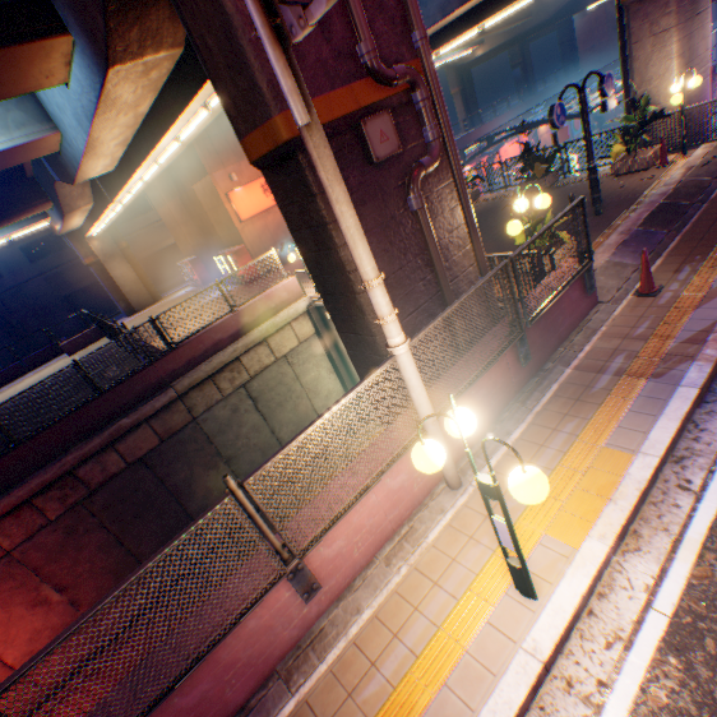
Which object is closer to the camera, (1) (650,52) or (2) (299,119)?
(2) (299,119)

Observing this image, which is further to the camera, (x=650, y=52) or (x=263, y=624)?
(x=650, y=52)

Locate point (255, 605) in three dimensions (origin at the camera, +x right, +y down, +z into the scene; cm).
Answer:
(-100, 241, 394)

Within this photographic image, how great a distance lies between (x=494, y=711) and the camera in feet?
11.4

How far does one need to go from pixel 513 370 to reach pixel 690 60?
1412 centimetres

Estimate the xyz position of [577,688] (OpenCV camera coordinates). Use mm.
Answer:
(1900, 2869, 3552)

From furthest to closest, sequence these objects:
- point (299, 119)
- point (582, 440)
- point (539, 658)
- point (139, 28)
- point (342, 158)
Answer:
point (139, 28) → point (342, 158) → point (582, 440) → point (539, 658) → point (299, 119)

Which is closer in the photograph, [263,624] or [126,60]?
[263,624]

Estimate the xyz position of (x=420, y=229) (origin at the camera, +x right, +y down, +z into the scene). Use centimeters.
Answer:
(100, -211, 670)

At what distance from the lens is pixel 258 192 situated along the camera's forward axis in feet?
73.8

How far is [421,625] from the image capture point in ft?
14.0

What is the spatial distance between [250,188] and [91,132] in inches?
529

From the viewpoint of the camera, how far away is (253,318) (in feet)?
49.4

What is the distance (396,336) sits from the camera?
14.8ft

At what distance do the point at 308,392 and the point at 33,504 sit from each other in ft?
30.7

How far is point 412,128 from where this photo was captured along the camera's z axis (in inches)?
260

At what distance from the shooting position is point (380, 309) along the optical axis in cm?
437

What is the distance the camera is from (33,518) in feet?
37.9

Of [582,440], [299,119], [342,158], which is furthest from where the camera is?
[342,158]

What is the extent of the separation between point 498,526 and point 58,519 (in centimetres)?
1351

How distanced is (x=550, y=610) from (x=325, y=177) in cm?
464

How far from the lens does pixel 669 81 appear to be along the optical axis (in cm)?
1305

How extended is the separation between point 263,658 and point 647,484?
469cm
